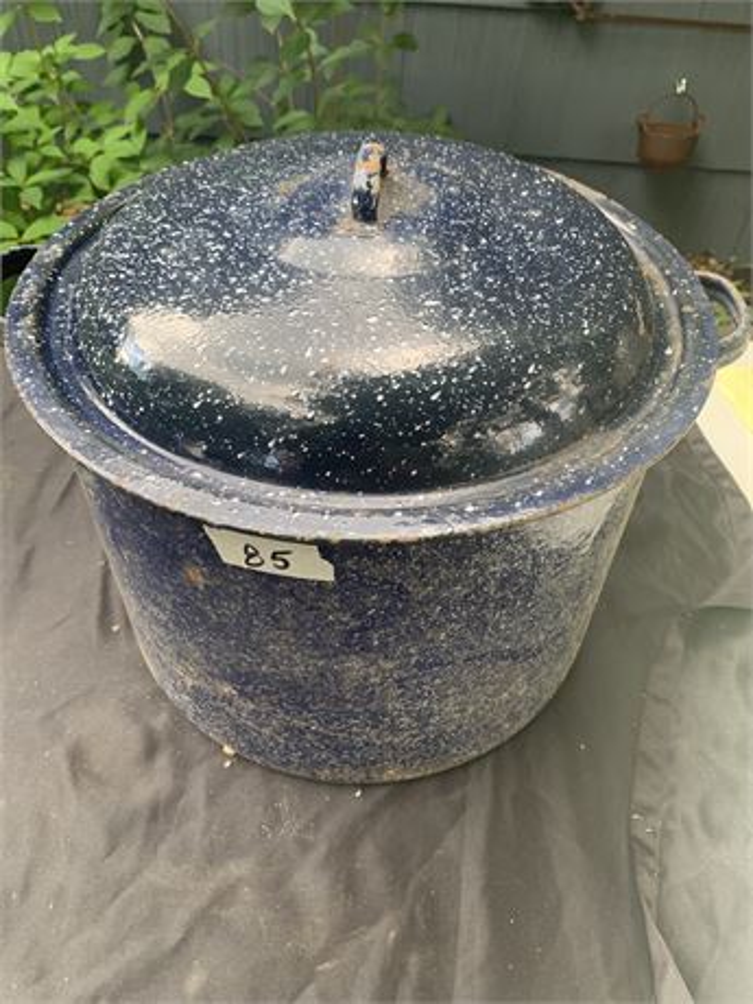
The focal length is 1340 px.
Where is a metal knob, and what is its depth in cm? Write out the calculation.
Pixel: (367, 182)
Opposite edges: (363, 221), (374, 140)
Size in the image = √((374 − 363)² + (221 − 140)²) = 82 px
True size ≈ 4.2 cm
Depth = focal length × true size / size in the image = 1340 × 4.2 / 82 = 68.6 cm
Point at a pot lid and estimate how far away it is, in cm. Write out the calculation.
Pixel: (359, 313)
Opposite edges: (53, 304), (660, 326)
Size in the image = √((660 − 53)² + (326 − 304)²) = 607 px
True size ≈ 31.1 cm
Depth = focal length × true size / size in the image = 1340 × 31.1 / 607 = 68.7 cm
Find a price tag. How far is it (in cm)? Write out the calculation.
Pixel: (271, 555)
Opposite edges: (208, 535), (332, 570)
Size in the image = √((332 − 208)² + (570 − 535)²) = 129 px
True size ≈ 6.5 cm
Depth = focal length × true size / size in the image = 1340 × 6.5 / 129 = 67.5 cm
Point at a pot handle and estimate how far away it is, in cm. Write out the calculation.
Pixel: (736, 313)
Opposite edges: (716, 273), (738, 354)
Size in the image = √((738 − 716)² + (354 − 273)²) = 84 px
True size ≈ 5.2 cm
Depth = focal length × true size / size in the image = 1340 × 5.2 / 84 = 83.0 cm
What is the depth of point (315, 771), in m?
0.853
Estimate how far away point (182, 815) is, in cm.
84.8
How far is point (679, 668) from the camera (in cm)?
94.7
